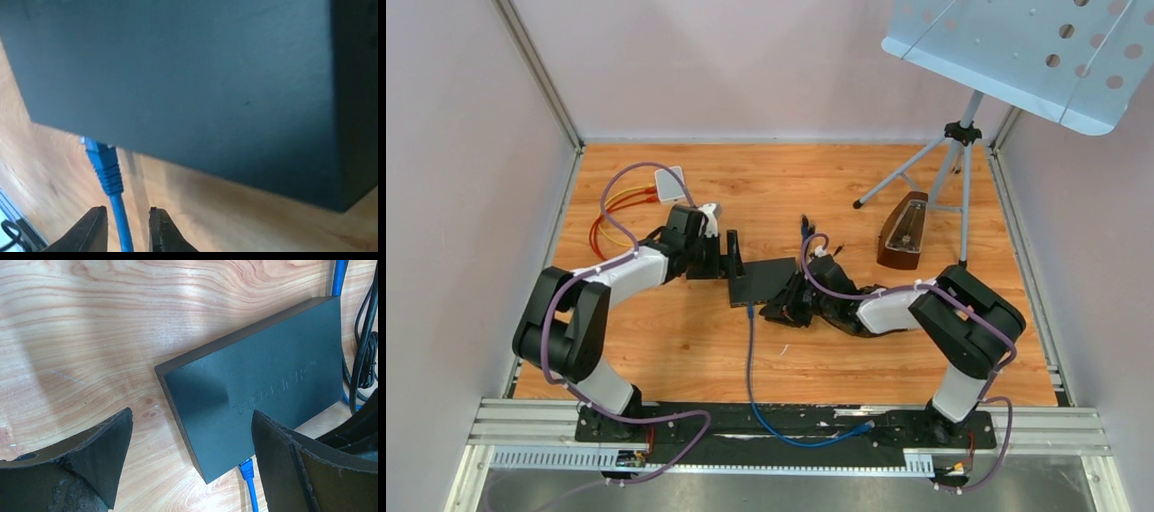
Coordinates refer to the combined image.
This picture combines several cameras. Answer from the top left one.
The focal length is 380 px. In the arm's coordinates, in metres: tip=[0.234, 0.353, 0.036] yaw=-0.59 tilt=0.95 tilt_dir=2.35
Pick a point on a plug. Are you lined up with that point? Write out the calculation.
Plug: at (102, 159)
Where the gripper would land if lowered vertically: (168, 192)
Offset right in the image ~ -0.026 m
Offset up in the image ~ 0.009 m
Image right, in the arm's axes = (cos(yaw), sin(yaw)) = (cos(-0.59), sin(-0.59)) = (0.831, -0.556)
Image up, in the arm's axes = (-sin(yaw), cos(yaw)) = (0.556, 0.831)
Move = offset right * image right + offset up * image up = -0.026 * (0.831, -0.556) + 0.009 * (0.556, 0.831) = (-0.017, 0.022) m
Target = tip + move = (0.234, 0.353) + (-0.017, 0.022) = (0.217, 0.375) m
Length of the move = sqrt((-0.017)**2 + 0.022**2) = 0.028 m
Lined up (within 0.02 m)? 0.028 >= 0.02, so no
